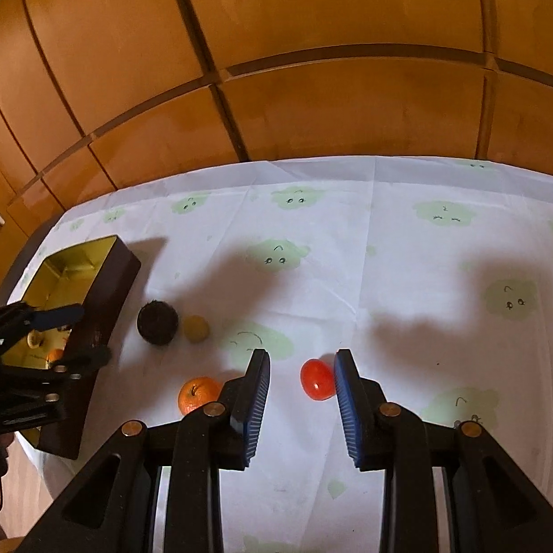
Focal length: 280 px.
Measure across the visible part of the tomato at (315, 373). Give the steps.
Real span ~ 3.1 cm
Edges: (314, 358), (319, 401)
Span in pixels = sqrt((319 - 314)**2 + (401 - 358)**2) = 43 px
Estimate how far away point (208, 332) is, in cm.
24.1
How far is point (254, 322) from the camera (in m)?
0.244
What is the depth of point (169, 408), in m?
0.206
